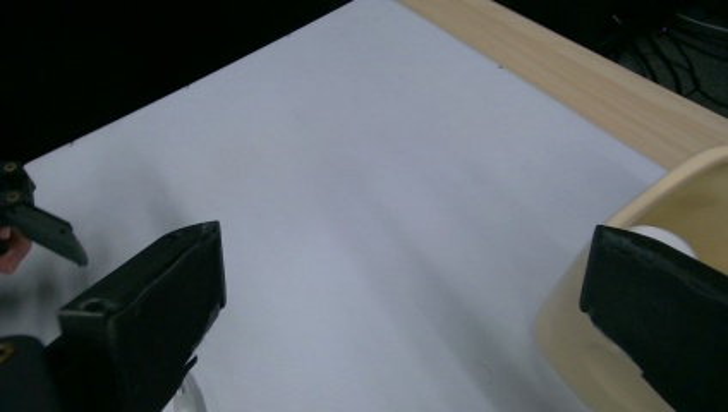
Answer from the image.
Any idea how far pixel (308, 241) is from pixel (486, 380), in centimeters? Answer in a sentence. Measured point to point, pixel (308, 241) and pixel (486, 380) are 14.6 cm apart.
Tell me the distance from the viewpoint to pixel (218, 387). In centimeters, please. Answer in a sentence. The range from the camera to pixel (218, 387) is 22.7 cm.
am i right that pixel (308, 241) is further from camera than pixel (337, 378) yes
